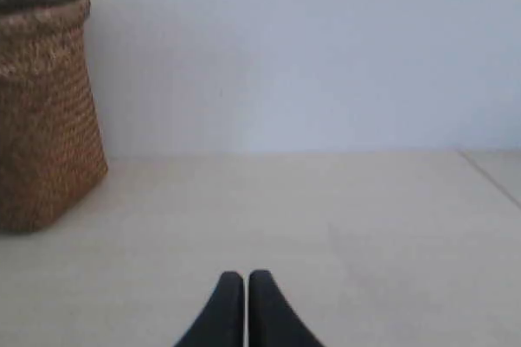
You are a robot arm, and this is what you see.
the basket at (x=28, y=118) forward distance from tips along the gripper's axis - 35.7 cm
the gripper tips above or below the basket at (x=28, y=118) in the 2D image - below
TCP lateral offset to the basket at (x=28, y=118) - 23.0 cm to the left
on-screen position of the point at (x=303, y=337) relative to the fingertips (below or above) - below
